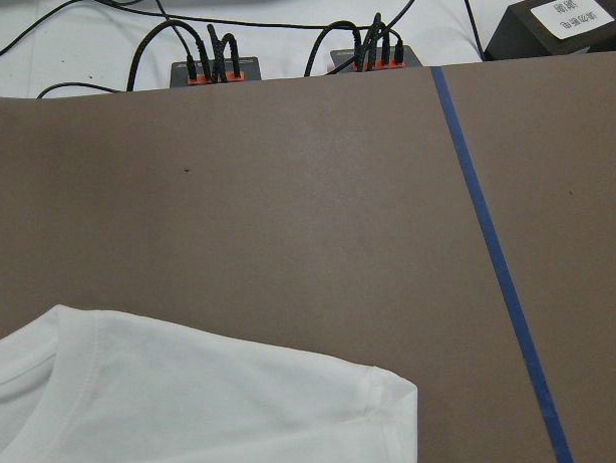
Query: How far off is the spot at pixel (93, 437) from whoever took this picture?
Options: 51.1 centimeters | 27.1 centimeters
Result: 27.1 centimeters
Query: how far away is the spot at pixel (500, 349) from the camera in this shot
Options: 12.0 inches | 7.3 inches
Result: 12.0 inches
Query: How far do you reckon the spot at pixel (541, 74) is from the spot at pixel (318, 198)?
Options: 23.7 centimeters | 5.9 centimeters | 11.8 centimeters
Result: 23.7 centimeters
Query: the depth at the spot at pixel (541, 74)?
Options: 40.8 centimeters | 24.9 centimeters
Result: 40.8 centimeters
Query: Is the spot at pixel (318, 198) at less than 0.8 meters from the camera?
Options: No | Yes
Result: Yes
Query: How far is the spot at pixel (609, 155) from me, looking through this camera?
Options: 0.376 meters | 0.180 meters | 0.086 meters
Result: 0.376 meters
